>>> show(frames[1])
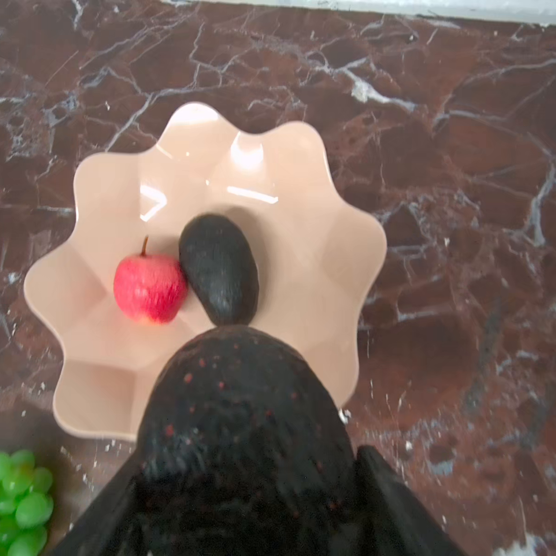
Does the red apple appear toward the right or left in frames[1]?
left
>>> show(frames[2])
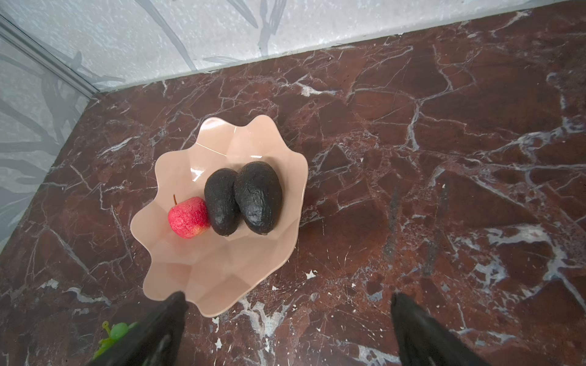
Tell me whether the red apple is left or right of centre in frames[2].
left
